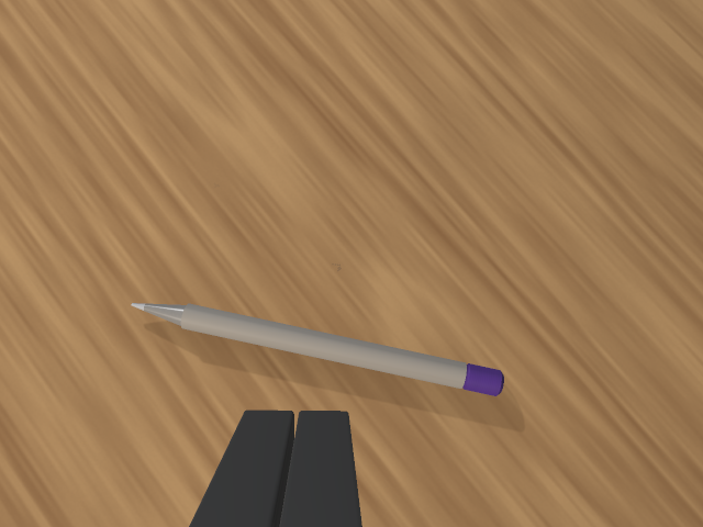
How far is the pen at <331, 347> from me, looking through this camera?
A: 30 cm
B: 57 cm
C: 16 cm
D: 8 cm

C: 16 cm

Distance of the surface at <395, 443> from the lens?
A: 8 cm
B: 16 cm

B: 16 cm

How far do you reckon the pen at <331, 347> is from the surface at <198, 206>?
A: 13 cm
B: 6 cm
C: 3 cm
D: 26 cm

B: 6 cm

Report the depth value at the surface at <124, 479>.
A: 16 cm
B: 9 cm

A: 16 cm

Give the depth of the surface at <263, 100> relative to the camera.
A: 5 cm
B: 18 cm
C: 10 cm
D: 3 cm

B: 18 cm

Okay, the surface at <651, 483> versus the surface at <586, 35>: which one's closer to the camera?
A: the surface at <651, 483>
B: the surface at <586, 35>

A: the surface at <651, 483>

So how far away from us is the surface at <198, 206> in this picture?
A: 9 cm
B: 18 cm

B: 18 cm

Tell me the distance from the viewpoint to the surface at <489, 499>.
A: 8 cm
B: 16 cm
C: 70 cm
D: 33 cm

B: 16 cm

